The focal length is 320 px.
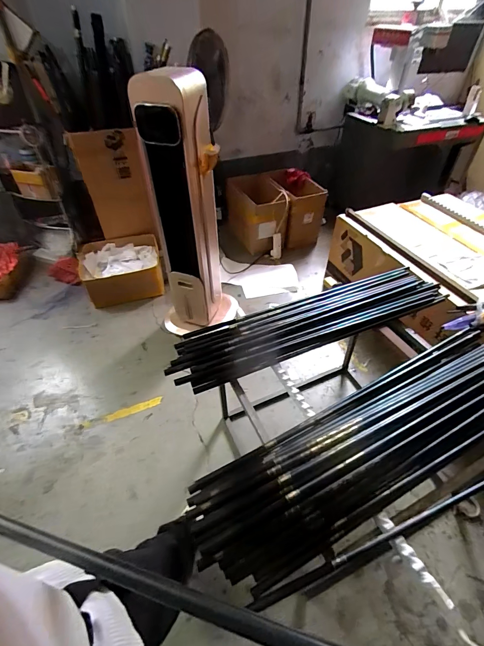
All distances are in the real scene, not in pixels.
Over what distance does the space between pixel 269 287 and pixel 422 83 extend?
1.604 metres

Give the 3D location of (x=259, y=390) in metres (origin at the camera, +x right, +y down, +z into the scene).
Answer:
(0.088, 0.335, 1.590)

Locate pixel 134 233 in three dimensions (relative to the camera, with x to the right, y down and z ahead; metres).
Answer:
(-0.742, -0.615, 2.216)

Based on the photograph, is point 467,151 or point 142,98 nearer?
point 142,98

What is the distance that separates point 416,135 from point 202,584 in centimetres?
254.7

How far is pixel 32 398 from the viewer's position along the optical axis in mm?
1473

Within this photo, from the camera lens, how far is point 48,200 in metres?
1.906

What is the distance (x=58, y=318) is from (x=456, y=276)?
2.039 metres

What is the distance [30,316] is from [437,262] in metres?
2.177

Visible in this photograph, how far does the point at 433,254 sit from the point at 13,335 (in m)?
2.203

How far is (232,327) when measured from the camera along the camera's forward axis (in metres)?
1.115

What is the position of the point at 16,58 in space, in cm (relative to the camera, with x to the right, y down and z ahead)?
(-113.5, -132.7, 162.2)

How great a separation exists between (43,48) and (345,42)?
1.799 meters

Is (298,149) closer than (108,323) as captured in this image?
No

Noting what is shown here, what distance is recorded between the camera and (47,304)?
188.6cm

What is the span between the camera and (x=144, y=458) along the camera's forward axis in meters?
1.297

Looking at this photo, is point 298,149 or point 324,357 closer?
point 324,357

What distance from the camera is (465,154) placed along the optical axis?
205.0 centimetres

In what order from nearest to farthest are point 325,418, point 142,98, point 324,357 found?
point 325,418 < point 142,98 < point 324,357

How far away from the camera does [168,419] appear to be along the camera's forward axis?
4.674ft

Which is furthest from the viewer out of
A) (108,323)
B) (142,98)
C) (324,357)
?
(108,323)

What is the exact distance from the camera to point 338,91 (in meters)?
2.259

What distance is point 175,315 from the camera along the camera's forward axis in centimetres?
181.5
